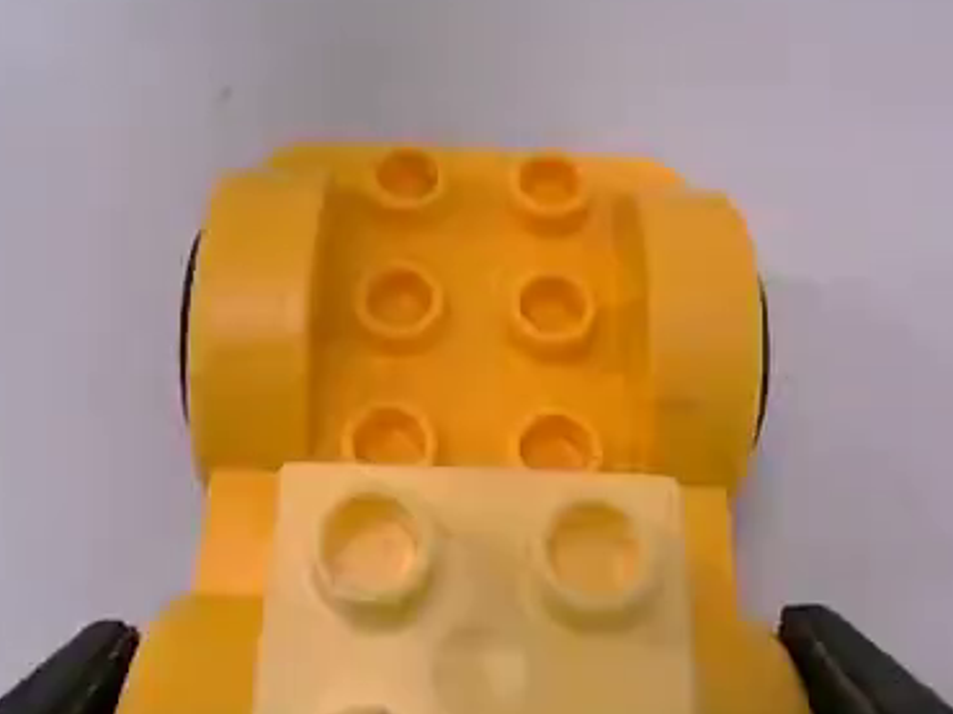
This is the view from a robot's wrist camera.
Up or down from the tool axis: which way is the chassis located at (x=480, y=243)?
up

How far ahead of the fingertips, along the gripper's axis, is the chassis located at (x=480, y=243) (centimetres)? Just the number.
2.4

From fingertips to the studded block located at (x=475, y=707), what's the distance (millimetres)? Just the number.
26

